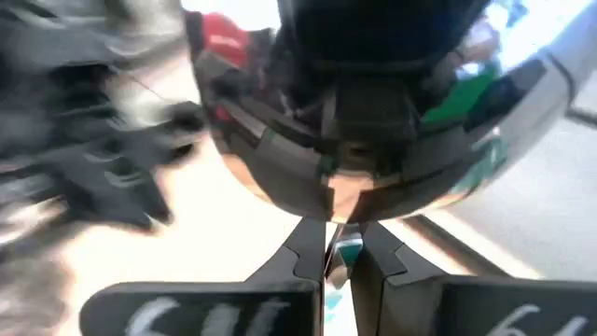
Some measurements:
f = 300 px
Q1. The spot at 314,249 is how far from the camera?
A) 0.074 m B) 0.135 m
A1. A

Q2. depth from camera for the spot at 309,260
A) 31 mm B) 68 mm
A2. B

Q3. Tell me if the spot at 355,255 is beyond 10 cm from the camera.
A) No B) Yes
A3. A

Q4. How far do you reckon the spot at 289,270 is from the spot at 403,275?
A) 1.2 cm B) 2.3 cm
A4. B

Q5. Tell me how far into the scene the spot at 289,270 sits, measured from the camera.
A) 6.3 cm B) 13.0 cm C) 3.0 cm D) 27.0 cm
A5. A

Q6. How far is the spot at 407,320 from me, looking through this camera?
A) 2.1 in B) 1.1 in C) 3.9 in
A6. A

